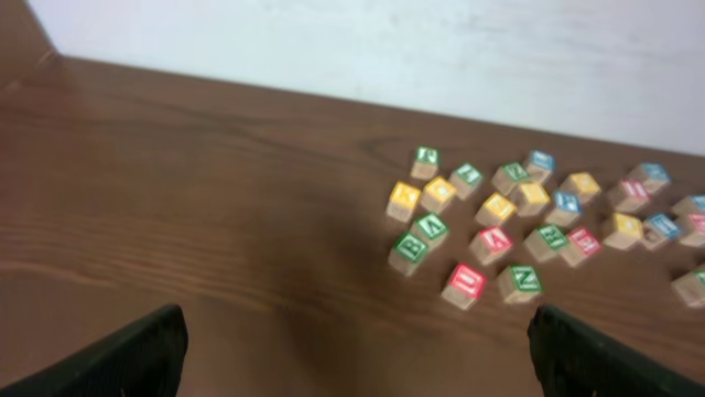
Ignoring sideways offset, the green block seen at (412, 248) is ahead of the fingertips along the tool axis by 247 mm.
Compared with the fingertips, the green block seen at (412, 248) sits off to the side by 61 mm right.
